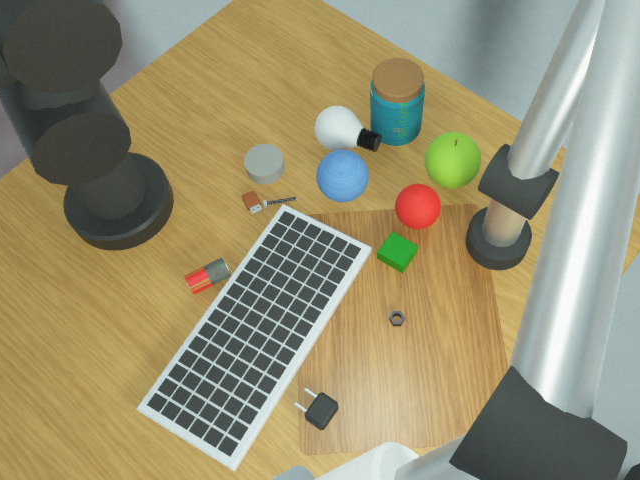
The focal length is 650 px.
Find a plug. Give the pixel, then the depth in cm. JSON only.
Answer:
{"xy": [252, 202], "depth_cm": 85.3}

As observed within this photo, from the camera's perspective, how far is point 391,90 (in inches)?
31.55

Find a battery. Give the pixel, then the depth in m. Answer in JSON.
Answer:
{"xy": [207, 276], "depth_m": 0.789}

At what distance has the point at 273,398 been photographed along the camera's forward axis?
722 mm

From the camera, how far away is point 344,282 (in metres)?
0.782

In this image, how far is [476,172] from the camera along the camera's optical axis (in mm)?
814

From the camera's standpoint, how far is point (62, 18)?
1.827ft

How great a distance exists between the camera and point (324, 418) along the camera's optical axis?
699mm

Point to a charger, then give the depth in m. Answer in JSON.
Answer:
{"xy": [319, 409], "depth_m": 0.704}

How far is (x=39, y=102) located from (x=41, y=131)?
2.8 centimetres

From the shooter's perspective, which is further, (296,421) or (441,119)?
(441,119)

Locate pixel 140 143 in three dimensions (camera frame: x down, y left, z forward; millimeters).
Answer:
(-134, 248, 920)

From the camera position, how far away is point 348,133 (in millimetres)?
847

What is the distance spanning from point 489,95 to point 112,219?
149.0 centimetres

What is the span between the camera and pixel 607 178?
1.136 ft

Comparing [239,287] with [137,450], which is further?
[239,287]

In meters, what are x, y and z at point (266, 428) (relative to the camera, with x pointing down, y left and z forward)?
(0.207, 0.059, 0.723)

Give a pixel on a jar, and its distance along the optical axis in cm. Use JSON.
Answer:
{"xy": [397, 101], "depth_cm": 80.5}

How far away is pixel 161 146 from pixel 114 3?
163.9 centimetres

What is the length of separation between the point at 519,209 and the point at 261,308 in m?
0.314

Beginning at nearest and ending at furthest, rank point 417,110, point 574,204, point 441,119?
point 574,204 < point 417,110 < point 441,119
